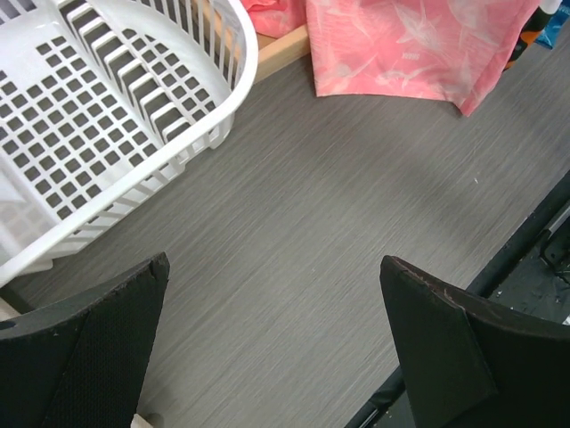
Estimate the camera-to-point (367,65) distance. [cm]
50.1 cm
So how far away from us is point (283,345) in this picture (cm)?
45.7 cm
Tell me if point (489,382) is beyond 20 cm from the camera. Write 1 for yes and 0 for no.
0
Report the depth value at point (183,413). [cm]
42.9 cm
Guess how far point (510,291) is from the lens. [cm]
51.0 cm
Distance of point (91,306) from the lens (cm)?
8.8 cm
